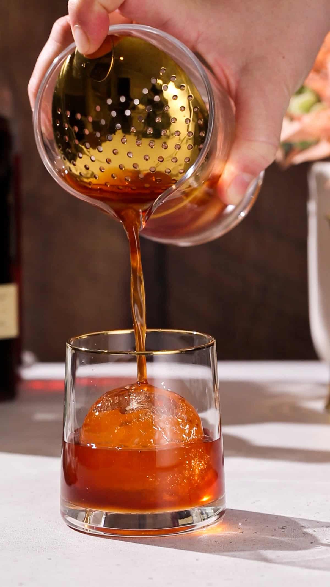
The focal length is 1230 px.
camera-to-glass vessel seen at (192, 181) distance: 672 mm
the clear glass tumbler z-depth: 592 mm
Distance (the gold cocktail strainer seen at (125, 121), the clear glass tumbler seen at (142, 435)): 159 mm
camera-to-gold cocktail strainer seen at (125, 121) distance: 623 mm
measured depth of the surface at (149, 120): 621 mm
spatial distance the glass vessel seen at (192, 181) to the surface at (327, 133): 212 mm
